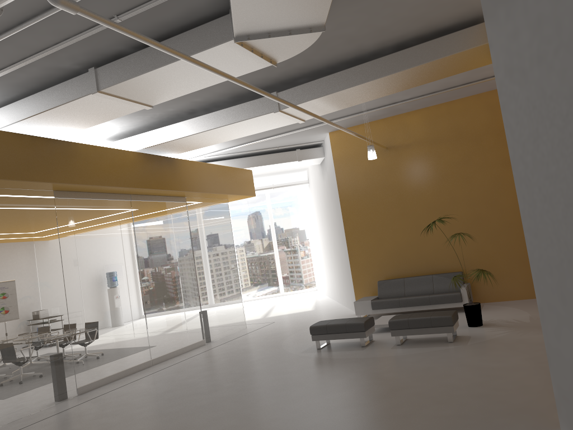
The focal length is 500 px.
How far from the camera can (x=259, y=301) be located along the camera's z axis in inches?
754

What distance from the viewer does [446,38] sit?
22.6 feet

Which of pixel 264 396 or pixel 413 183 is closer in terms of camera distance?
pixel 264 396

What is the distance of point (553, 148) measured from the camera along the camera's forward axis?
11.6 feet

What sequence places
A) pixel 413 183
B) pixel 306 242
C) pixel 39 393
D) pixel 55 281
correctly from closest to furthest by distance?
pixel 39 393
pixel 55 281
pixel 413 183
pixel 306 242

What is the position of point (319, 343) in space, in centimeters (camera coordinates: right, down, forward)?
(57, 221, 854)

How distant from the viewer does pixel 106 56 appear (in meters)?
6.25

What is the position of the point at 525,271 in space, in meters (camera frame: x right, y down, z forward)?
(5.01, 1.19, 10.40)

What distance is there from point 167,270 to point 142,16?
5.87m

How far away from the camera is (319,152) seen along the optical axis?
13.5 meters

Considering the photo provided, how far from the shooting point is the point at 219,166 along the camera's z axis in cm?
1166

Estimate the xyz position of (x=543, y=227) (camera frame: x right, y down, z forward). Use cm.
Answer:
(197, 9, 381)

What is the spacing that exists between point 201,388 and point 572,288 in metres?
5.19

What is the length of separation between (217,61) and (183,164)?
4.73 metres

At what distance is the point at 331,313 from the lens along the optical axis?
504 inches

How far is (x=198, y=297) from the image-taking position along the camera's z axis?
35.9 feet

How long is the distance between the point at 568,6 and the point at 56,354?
773 cm

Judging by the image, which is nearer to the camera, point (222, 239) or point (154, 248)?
point (154, 248)

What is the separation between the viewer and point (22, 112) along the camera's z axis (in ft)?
22.7

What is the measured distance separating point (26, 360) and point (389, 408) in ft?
17.1

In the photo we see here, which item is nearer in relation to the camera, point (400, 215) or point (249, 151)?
point (400, 215)

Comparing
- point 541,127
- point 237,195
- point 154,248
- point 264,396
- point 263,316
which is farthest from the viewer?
point 263,316

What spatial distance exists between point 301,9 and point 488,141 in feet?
23.4
